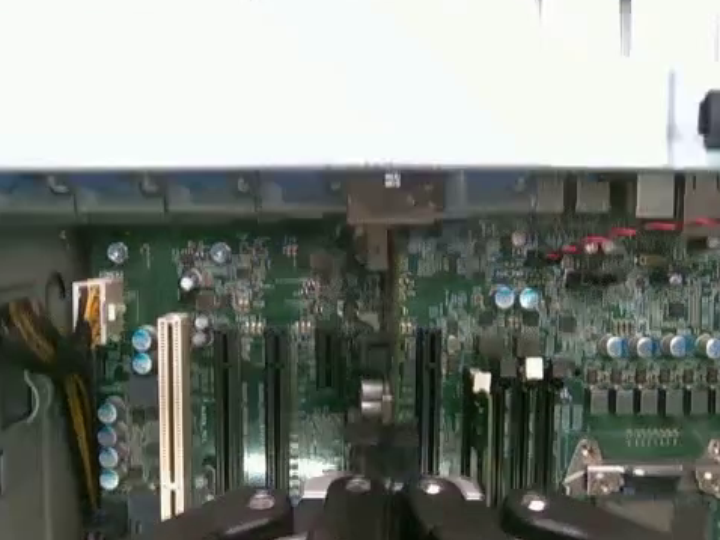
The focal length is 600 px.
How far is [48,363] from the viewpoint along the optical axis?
173 mm

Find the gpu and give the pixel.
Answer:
[377, 384]

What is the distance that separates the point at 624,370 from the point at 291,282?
0.463 ft

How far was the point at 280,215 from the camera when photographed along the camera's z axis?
0.466 feet

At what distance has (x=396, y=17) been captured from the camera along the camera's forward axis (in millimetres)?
87

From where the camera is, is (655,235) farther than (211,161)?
Yes

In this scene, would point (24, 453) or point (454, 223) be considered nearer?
point (24, 453)

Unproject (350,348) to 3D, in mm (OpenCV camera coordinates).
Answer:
(-4, 32, 241)

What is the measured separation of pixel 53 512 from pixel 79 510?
0.82 inches

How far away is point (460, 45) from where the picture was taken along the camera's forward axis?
88mm

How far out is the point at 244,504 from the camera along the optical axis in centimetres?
10.1

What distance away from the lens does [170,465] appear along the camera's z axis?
0.757 ft

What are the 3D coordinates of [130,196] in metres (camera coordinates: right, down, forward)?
(-0.050, -0.016, 0.128)

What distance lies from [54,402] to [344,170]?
17.9cm

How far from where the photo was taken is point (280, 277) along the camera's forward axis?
0.781ft

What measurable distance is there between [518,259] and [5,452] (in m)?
0.20

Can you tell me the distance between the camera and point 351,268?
0.24 metres

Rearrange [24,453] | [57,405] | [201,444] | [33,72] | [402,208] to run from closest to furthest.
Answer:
[33,72]
[402,208]
[24,453]
[57,405]
[201,444]
